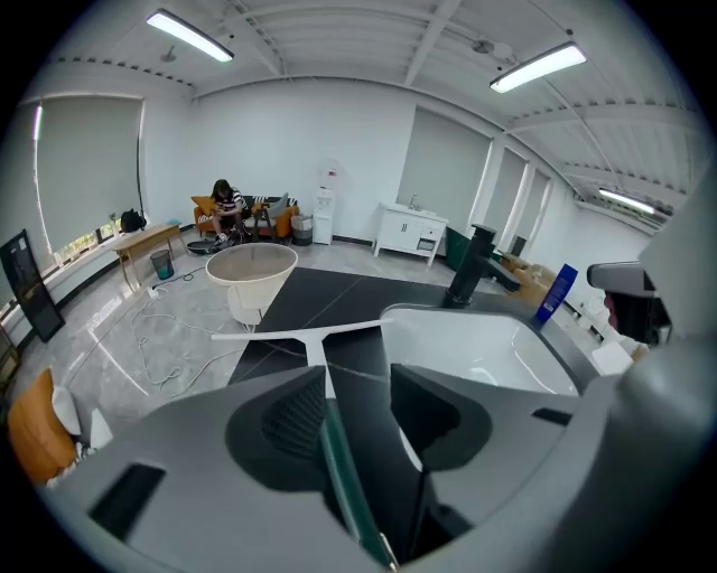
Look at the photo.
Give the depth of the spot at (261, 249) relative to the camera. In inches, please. About 49.4 inches.
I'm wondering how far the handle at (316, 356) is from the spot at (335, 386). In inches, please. Somewhere around 1.5 inches.
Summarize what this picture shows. A fisheye view over a gripper holding a T-shaped tool with a green handle near a black countertop with a white sink, in a white-walled room where a person sits at the back.
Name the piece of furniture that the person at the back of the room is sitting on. An orange sofa
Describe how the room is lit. Long white ceiling lights brighten the room, while the window blinds are mostly drawn.
